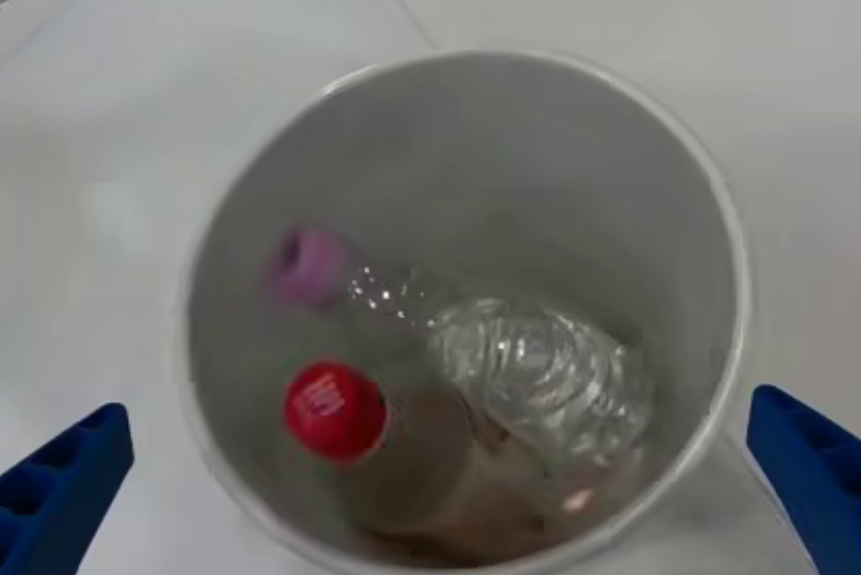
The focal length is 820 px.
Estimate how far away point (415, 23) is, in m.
0.658
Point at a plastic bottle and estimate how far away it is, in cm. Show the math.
Position in the image: (569, 393)
Opposite edges: (285, 245), (640, 435)
Size in the image = √((640 - 285)² + (435 - 245)²) = 403 px
Real size ≈ 19.0 cm
Depth = focal length × real size / size in the image = 820 × 19.0 / 403 = 38.7 cm
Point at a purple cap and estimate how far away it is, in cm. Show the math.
Position in the image: (308, 268)
Opposite edges: (300, 303), (321, 229)
Size in the image = √((321 - 300)² + (303 - 229)²) = 77 px
Real size ≈ 3.4 cm
Depth = focal length × real size / size in the image = 820 × 3.4 / 77 = 36.2 cm
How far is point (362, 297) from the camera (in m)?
0.371
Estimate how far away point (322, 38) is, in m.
0.671
